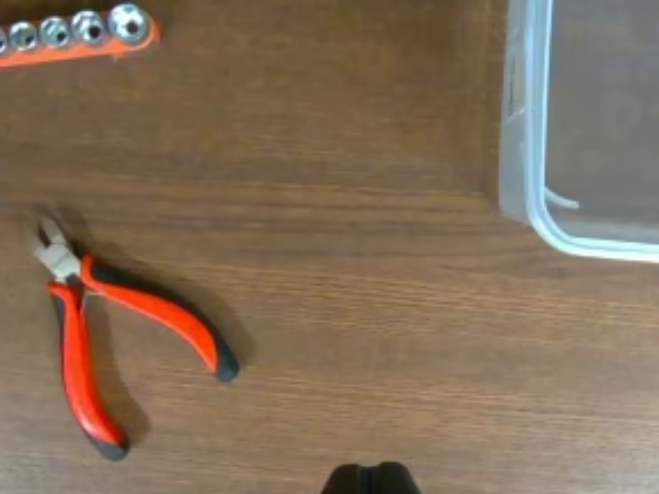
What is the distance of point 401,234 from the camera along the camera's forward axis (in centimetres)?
33.4

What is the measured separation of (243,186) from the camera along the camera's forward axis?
1.097ft

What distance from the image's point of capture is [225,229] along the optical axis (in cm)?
33.5

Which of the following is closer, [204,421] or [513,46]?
[513,46]

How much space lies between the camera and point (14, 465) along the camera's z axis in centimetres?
34.0

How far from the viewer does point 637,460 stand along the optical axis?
13.19 inches

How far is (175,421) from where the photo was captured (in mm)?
338

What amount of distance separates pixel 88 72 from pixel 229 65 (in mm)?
62

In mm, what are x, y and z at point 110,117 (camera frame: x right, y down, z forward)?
(-96, -57, 335)

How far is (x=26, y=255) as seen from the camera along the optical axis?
1.105 feet

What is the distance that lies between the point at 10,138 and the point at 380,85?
16.5 centimetres

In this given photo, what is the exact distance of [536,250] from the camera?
0.33 meters

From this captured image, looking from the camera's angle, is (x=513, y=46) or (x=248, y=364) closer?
(x=513, y=46)

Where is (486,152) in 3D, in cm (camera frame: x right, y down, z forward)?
(7.1, -4.3, 33.2)

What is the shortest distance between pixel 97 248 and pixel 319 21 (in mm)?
141

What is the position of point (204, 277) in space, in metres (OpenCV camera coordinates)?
(-0.055, 0.014, 0.336)

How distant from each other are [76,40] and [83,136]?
41mm

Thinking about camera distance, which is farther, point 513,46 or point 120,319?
point 120,319

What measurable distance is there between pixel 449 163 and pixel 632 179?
0.278 ft

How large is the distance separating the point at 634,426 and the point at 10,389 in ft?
0.93

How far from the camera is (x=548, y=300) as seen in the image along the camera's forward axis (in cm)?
33.4
